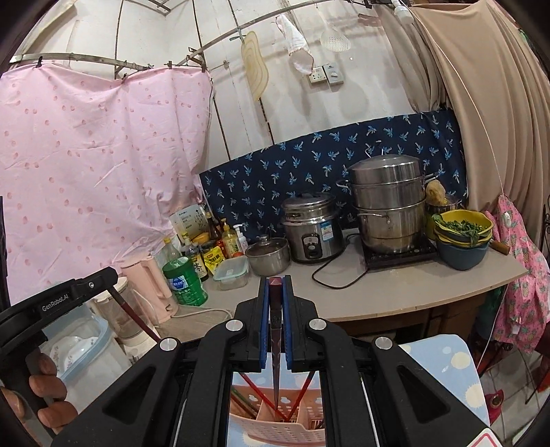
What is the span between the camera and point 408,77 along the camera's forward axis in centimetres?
71.6

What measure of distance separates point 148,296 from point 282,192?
79.0 cm

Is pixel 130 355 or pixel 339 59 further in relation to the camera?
pixel 339 59

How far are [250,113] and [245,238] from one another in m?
0.717

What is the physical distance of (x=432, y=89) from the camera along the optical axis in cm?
64.2

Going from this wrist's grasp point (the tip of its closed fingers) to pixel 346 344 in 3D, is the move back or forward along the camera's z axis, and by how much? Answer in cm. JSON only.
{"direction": "back", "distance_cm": 6.5}

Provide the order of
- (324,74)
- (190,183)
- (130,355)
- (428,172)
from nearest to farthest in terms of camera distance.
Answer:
(130,355)
(428,172)
(324,74)
(190,183)

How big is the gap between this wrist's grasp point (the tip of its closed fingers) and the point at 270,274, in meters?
0.751

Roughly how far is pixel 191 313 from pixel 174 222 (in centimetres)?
54.7

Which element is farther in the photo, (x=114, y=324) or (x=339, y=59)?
(x=339, y=59)

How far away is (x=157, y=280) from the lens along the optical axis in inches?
23.82

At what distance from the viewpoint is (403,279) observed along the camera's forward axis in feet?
1.942

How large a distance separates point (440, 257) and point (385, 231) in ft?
0.831

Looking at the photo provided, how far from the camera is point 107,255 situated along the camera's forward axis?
0.603 meters

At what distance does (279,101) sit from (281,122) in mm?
125

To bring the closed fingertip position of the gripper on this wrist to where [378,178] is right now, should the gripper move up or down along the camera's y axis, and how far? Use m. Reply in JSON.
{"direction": "up", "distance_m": 0.200}

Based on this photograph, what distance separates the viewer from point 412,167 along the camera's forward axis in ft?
1.806

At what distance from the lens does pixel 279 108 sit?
40.33 inches

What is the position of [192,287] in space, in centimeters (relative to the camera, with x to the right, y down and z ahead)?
(-31.4, 21.2, 73.8)

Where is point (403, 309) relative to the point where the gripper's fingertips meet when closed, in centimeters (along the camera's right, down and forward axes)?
(34.2, 17.7, 34.7)

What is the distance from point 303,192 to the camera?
3.436 feet

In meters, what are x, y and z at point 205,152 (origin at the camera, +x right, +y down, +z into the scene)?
(-0.436, -0.483, 1.190)

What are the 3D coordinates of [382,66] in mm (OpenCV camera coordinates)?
(571, -887, 783)

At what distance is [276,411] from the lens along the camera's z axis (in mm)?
258

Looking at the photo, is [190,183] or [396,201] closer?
[396,201]

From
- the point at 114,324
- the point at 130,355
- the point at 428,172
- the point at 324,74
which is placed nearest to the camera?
the point at 130,355

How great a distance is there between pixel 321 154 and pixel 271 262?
550 mm
